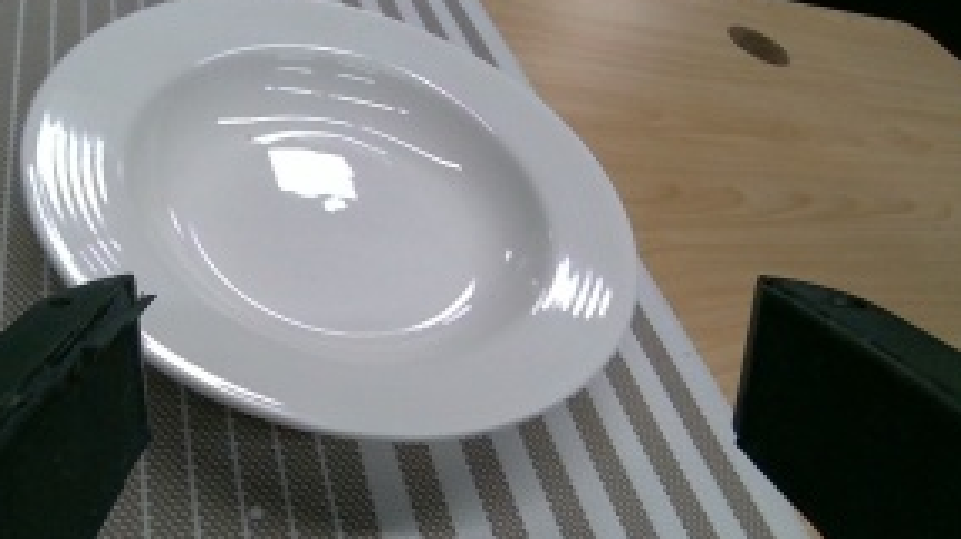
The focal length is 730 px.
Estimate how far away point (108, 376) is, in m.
0.078
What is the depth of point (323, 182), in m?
0.283
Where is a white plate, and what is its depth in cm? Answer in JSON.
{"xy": [356, 209], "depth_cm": 27.9}
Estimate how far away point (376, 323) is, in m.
0.245
